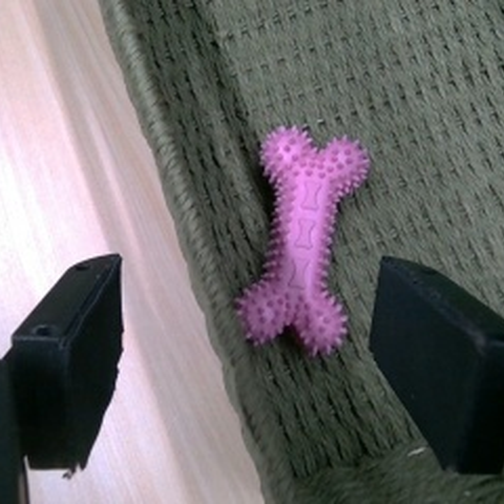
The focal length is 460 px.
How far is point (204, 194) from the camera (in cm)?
26.7
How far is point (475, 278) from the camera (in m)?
0.254
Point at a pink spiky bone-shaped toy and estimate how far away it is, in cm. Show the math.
Position in the image: (313, 175)
Endpoints: (290, 324), (318, 150)
Apparent size = √((318 − 290)² + (324 − 150)²) = 176 px
Physical size ≈ 9.2 cm
Depth = focal length × physical size ÷ apparent size = 460 × 9.2 ÷ 176 = 24.0 cm
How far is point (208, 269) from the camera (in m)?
0.142
